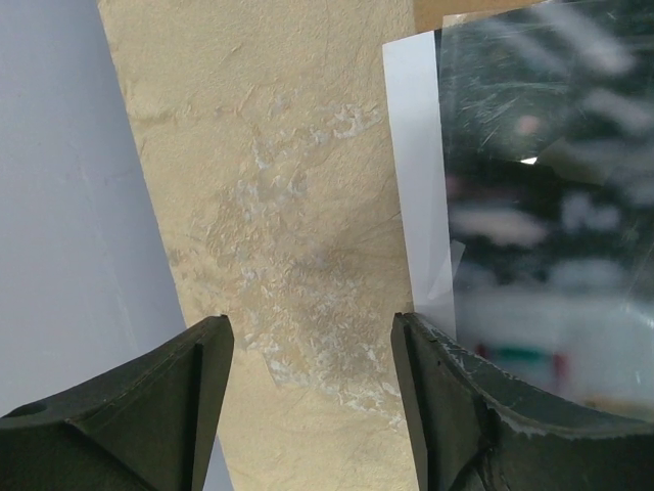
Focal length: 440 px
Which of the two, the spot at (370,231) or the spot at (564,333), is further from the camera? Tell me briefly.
The spot at (370,231).

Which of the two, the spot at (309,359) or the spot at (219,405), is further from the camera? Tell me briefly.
The spot at (309,359).

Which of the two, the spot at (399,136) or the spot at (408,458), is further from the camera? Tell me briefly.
The spot at (408,458).

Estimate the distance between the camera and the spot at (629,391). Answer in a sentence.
I'd estimate 11.4 centimeters.

